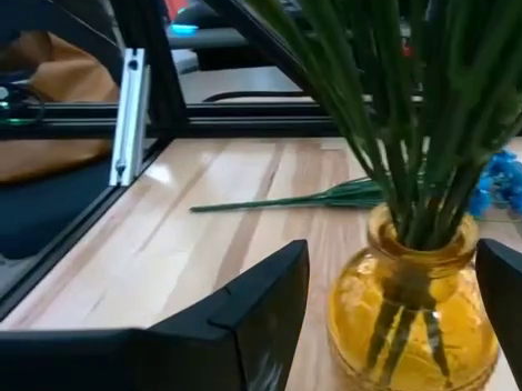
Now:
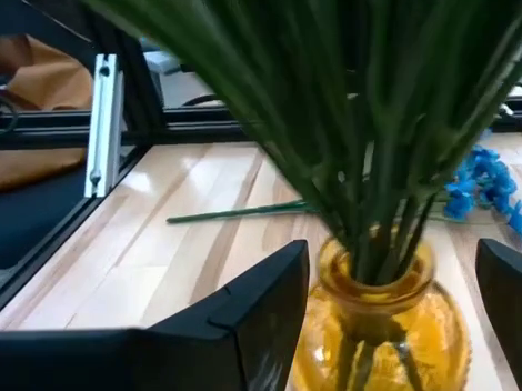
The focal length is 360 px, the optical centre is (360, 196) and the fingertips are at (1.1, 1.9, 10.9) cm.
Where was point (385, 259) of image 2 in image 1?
[434, 226]
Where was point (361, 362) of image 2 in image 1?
[399, 329]
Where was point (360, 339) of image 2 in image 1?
[401, 303]
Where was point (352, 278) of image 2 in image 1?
[400, 242]
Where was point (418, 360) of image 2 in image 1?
[444, 339]
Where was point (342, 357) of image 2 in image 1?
[380, 324]
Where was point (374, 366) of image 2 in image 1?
[411, 334]
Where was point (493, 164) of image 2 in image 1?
[510, 165]
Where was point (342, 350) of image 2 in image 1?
[381, 316]
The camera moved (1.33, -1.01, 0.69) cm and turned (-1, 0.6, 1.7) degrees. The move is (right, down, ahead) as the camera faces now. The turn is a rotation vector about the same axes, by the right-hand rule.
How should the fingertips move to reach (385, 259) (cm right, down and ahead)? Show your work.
In image 1: (434, 226)
Lens distortion: small
Without the rotation = (434, 226) rotated by (1, -0.6, -1.7) degrees = (431, 217)
Disparity in x = 431 − 385 = 46 px
Pixels from centre = 431 − 360 = 71 px
Depth = (focal length × move right − pixels from centre × move ahead) ÷ disparity = (360 × 1.33 − 71 × 0.69) ÷ 46 = (478.8 − 48.99) ÷ 46 = 429.81 ÷ 46 = 9.3 cm
Right of the camera = (x − centre x) × depth ÷ focal length = (385 − 360) × 9.3 ÷ 360 = 0.6 cm
Down from the camera = (y − centre y) × depth ÷ focal length = (259 − 196) × 9.3 ÷ 360 = 1.6 cm
From the fingertips = (right, down, depth) − fingertips = (0.6, 1.6, 9.3) − (1.1, 1.9, 10.9) = (-0.5, -0.3, -1.6) cm
If I closed now, would that point be between the fingertips? yes
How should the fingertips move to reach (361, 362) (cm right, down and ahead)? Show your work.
In image 1: (399, 329)
Lens distortion: small
Without the rotation = (399, 329) rotated by (1, -0.6, -1.7) degrees = (399, 321)
Disparity in y = 321 − 362 = -41 px
Pixels from centre = 321 − 196 = 125 px
Depth = (focal length × move down − pixels from centre × move ahead) ÷ disparity = (360 × (-1.01) − 125 × 0.69) ÷ (-41) = (-363.6 − 86.25) ÷ (-41) = -449.85 ÷ (-41) = 11.0 cm
Right of the camera = (x − centre x) × depth ÷ focal length = (361 − 360) × 11.0 ÷ 360 = 0.0 cm
Down from the camera = (y − centre y) × depth ÷ focal length = (362 − 196) × 11.0 ÷ 360 = 5.1 cm
From the fingertips = (right, down, depth) − fingertips = (0.0, 5.1, 11.0) − (1.1, 1.9, 10.9) = (-1.1, 3.2, 0.1) cm
If I closed now, would that point be between the fingertips? no
